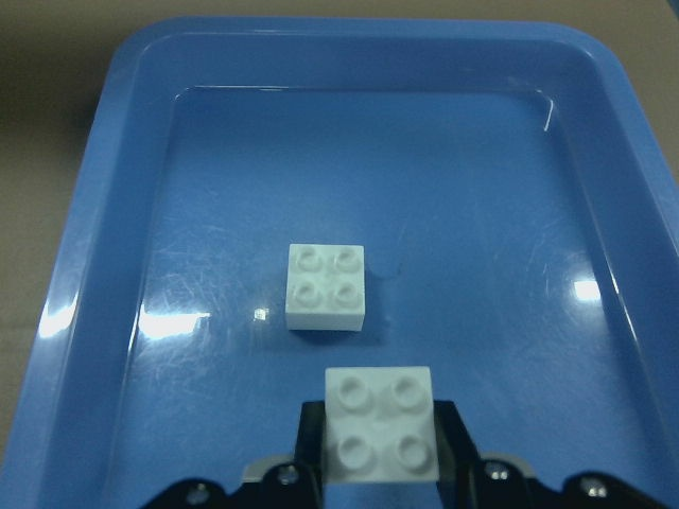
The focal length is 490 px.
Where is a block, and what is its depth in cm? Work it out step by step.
Location: (380, 434)
Opposite edges: (381, 368), (382, 481)
Span in pixels = sqrt((382 - 381)**2 + (481 - 368)**2) = 113 px
True span ~ 3.1 cm
Distance = focal length * true span / span in pixels = 490 * 3.1 / 113 = 13.4 cm
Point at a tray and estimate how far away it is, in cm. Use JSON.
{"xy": [484, 154], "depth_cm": 26.4}
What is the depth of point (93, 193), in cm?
20.7
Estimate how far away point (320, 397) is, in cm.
19.8
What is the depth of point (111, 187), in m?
0.212
